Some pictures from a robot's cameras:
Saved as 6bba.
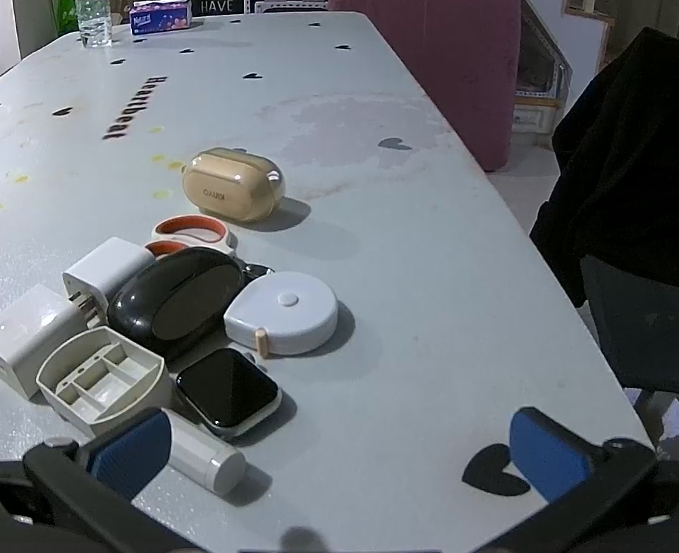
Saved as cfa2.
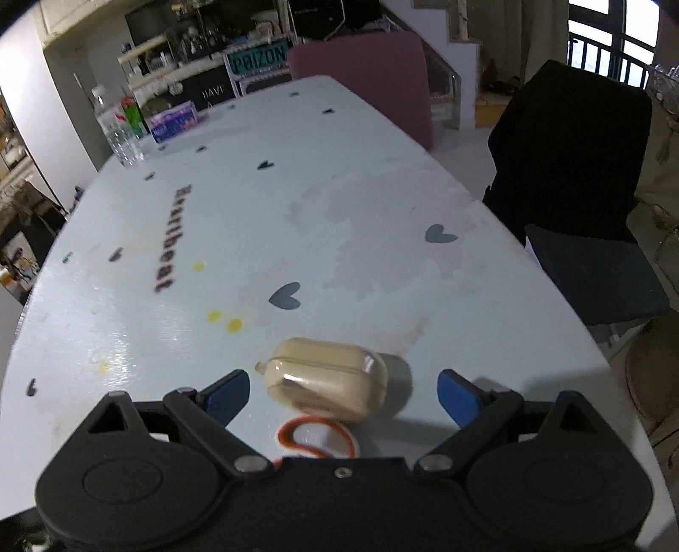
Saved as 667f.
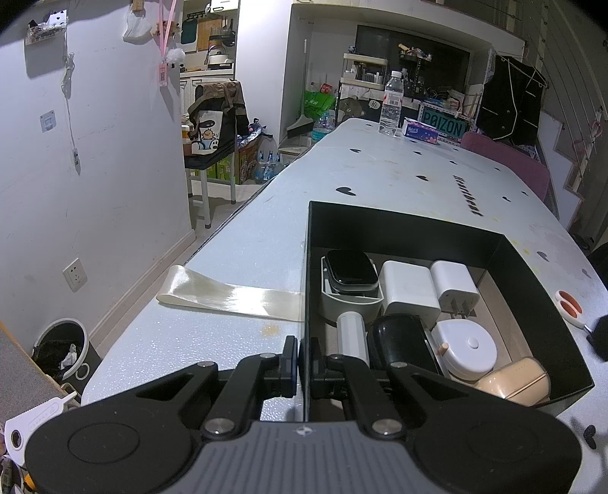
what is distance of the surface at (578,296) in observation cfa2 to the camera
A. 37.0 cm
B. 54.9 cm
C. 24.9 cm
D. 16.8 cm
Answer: B
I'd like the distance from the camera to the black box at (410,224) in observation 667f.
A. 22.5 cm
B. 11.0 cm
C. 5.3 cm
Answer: A
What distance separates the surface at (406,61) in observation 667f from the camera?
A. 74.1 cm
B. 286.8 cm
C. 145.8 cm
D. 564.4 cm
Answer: C
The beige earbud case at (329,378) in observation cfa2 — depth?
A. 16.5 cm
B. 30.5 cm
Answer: A
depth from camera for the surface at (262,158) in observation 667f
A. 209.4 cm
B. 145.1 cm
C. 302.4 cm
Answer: A
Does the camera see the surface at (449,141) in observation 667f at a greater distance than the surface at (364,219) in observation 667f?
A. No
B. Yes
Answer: B
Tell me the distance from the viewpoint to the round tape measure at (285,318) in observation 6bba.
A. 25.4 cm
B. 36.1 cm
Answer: A
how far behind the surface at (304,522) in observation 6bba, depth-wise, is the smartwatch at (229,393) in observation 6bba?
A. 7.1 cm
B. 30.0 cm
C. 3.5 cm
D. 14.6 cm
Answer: C
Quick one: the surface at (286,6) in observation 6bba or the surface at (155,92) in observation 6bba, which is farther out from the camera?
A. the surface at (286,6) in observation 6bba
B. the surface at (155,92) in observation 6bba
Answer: A
